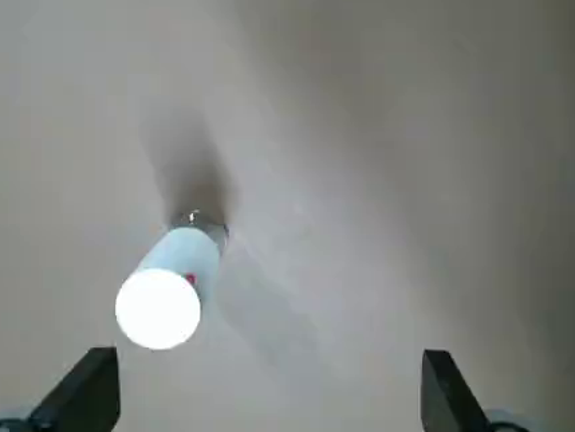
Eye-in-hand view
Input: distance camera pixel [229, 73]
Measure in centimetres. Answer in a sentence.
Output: Relative to the camera, pixel [229, 73] sits at a depth of 49.7 cm.
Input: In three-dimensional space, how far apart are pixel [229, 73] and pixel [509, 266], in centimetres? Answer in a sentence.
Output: The distance separating pixel [229, 73] and pixel [509, 266] is roughly 35.2 cm.
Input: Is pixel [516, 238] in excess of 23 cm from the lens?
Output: Yes
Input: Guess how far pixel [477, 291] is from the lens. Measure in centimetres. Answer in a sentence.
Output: Pixel [477, 291] lies at roughly 55.3 cm from the camera.
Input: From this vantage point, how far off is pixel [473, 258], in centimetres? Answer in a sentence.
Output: The z-distance from the camera to pixel [473, 258] is 54.4 cm.
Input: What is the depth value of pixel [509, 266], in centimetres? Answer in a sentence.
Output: The estimated depth of pixel [509, 266] from the camera is 54.7 cm.
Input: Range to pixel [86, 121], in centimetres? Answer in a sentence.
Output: Pixel [86, 121] sits 50.6 cm from the camera.
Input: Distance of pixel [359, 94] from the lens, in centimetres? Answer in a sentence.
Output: The distance between the lens and pixel [359, 94] is 50.3 cm.
